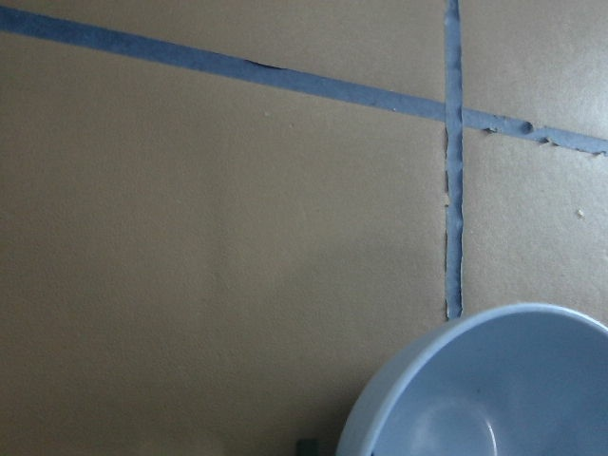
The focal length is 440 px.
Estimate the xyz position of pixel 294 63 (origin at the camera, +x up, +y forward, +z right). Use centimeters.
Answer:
(7.5, 19.8, -0.4)

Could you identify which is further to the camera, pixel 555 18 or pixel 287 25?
pixel 555 18

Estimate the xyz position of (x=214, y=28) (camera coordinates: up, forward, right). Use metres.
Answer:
(0.087, 0.190, -0.039)

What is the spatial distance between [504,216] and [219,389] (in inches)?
6.22

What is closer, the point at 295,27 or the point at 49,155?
the point at 49,155

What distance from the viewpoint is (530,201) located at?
0.23m

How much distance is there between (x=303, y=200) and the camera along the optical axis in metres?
0.19

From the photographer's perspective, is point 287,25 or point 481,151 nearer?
point 287,25

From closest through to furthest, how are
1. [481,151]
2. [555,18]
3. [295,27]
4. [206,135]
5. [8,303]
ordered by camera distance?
[8,303] < [206,135] < [295,27] < [481,151] < [555,18]

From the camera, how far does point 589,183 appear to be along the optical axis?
24.3 centimetres

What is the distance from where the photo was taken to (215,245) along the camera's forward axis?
175mm

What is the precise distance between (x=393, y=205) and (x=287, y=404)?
0.10 meters

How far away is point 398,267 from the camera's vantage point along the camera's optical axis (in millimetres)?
199

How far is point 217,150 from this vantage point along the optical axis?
18.1cm

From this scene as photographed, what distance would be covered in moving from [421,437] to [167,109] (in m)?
0.17

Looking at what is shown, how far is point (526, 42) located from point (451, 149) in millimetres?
87

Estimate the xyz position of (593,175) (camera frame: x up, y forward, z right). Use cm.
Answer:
(3.1, 24.5, 16.0)

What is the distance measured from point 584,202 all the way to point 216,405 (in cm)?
21.5

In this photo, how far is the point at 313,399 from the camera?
0.18m

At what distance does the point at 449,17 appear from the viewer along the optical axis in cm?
23.1

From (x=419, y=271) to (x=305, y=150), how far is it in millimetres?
75

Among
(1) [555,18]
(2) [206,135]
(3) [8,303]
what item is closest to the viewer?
(3) [8,303]

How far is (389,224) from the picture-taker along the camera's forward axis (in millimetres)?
200
